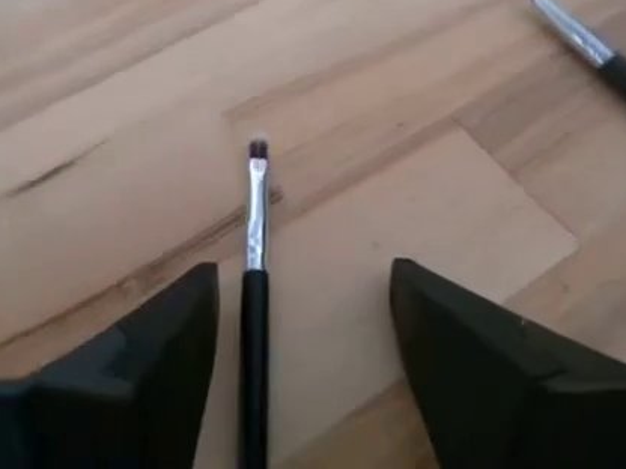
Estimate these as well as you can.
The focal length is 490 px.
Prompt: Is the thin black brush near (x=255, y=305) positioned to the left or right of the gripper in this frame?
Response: Left.

